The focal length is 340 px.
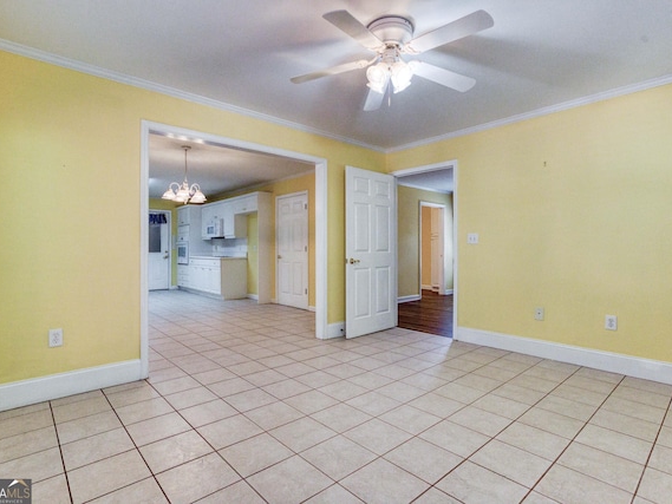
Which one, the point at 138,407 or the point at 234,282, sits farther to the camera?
the point at 234,282

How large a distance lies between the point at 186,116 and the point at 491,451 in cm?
337

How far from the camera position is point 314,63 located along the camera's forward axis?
8.34 ft

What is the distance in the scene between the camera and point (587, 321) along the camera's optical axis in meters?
3.14

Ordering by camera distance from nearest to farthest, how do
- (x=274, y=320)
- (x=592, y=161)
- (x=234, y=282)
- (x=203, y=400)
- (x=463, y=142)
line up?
(x=203, y=400), (x=592, y=161), (x=463, y=142), (x=274, y=320), (x=234, y=282)

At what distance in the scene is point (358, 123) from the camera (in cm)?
375

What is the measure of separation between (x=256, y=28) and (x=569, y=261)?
10.8ft

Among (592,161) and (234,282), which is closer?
(592,161)

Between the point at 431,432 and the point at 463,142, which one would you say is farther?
the point at 463,142

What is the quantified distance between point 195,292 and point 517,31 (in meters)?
7.99

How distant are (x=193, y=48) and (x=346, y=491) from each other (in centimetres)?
278

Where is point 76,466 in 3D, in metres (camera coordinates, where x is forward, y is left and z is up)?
(1.67, 1.27, -1.05)

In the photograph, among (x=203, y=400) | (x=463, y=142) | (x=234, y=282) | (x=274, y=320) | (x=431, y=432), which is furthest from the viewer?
(x=234, y=282)

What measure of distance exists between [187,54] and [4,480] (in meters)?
2.63

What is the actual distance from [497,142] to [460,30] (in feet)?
7.54

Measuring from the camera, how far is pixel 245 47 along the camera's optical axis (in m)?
2.32

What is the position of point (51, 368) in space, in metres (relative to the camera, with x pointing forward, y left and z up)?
(2.44, 2.04, -0.84)

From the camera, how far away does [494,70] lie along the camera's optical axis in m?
2.63

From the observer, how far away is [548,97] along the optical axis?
3.11 m

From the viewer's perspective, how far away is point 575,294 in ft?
10.5

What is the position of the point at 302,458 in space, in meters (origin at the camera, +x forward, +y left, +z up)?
(1.75, 0.17, -1.06)

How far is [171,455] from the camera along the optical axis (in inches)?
70.0

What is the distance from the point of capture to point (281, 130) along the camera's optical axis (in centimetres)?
372
